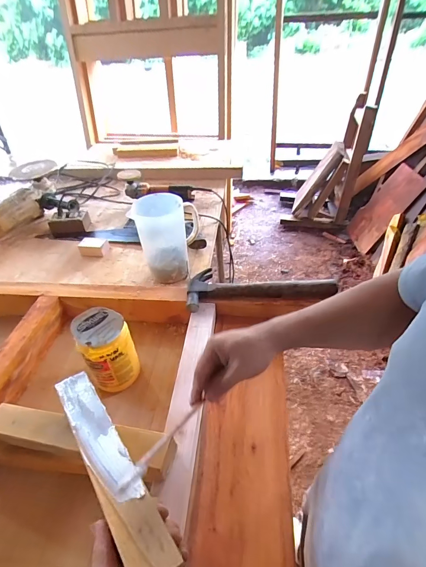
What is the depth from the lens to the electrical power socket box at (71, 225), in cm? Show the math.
Edges: (48, 225), (90, 220)
True size across the view: about 15.0 cm
Size in pixels = sqrt((90 - 48)^2 + (225 - 220)^2) = 42 px
Focal length: about 330 px
Depth = focal length * true size / size in pixels = 330 * 15.0 / 42 = 117.9 cm
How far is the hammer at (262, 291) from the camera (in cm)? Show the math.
Edges: (187, 296), (337, 281)
True size across the view: about 35.3 cm
Size in pixels = sqrt((337 - 187)^2 + (296 - 281)^2) = 151 px
Depth = focal length * true size / size in pixels = 330 * 35.3 / 151 = 77.1 cm
